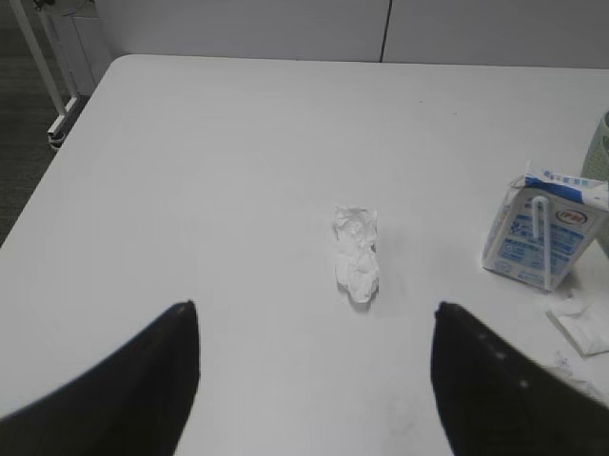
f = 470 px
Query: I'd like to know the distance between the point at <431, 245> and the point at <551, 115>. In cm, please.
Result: around 30.2 centimetres
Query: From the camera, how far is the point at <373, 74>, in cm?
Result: around 67.5 centimetres
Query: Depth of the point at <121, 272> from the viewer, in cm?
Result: around 42.5 centimetres
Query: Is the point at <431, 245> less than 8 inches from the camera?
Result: nope
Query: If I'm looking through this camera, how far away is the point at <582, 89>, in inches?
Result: around 26.3 inches
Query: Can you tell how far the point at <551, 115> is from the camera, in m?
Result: around 0.621 metres
